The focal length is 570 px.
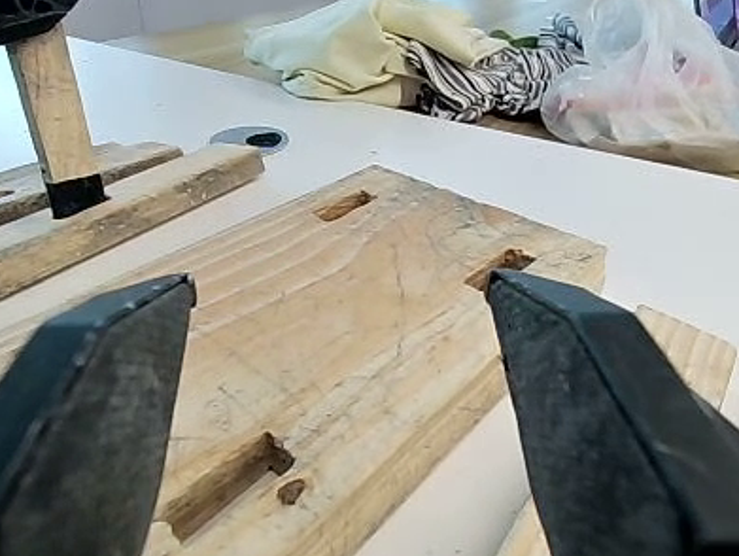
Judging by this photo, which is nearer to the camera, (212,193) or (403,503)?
(403,503)

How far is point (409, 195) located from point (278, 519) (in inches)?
7.47

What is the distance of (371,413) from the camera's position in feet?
0.559

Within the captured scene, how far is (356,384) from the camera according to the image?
0.590 ft

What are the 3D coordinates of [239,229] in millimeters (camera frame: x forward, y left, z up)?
(262, 61, 22)

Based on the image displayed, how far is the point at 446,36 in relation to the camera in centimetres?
51.9

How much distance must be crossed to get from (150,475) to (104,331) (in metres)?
0.024

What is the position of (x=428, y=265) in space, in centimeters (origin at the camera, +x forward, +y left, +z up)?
(23.9, -2.4, 0.5)

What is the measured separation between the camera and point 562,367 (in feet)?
0.244

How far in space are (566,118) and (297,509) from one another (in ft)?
1.399

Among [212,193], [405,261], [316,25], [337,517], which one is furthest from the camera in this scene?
[316,25]

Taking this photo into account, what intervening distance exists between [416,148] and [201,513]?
33.7 centimetres

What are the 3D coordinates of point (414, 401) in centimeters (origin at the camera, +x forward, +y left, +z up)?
(17.6, -1.4, -3.8)

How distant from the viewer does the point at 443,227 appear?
26.7 cm

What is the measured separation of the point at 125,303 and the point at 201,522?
0.304 feet

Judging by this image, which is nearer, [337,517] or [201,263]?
[337,517]

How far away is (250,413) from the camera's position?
166 mm

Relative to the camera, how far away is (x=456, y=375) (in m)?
0.187

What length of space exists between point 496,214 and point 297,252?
0.099m

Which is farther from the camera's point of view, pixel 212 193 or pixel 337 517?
pixel 212 193

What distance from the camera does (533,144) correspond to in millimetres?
447

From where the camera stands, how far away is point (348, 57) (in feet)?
1.692

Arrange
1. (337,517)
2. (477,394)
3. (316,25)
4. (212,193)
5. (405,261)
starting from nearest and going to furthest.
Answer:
(337,517)
(477,394)
(405,261)
(212,193)
(316,25)
